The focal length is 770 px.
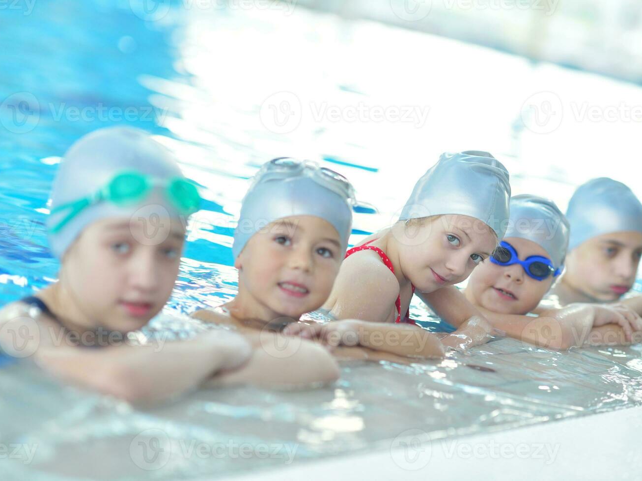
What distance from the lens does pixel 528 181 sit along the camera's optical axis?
9813 mm

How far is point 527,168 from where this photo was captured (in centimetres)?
1078

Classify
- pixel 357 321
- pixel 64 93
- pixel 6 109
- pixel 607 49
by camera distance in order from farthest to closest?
pixel 607 49, pixel 64 93, pixel 6 109, pixel 357 321

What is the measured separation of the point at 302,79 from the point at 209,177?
6.96 meters

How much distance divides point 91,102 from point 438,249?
6.28 meters

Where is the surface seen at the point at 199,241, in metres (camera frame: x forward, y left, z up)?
(5.16, 0.82, 0.00)

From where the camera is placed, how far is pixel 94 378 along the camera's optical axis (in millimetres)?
2079

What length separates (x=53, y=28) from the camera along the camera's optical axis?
498 inches

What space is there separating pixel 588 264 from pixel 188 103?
6064 mm

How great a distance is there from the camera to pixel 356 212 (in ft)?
22.3

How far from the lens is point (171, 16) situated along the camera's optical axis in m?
18.9

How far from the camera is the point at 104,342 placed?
8.55ft

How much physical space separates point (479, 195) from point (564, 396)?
1108mm

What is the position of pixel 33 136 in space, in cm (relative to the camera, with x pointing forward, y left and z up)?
(666, 250, 91)

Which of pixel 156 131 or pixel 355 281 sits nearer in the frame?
pixel 355 281

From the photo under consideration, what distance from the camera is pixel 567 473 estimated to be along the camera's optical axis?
7.65 ft

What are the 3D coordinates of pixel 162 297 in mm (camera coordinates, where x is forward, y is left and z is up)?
(2468, 508, -184)

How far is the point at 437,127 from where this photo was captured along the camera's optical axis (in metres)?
12.3

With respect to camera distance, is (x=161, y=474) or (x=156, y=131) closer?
(x=161, y=474)

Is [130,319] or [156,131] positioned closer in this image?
[130,319]

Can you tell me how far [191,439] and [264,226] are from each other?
1.31 m

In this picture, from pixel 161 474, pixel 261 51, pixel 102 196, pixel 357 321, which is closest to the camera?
pixel 161 474

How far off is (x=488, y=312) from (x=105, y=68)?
27.5 feet
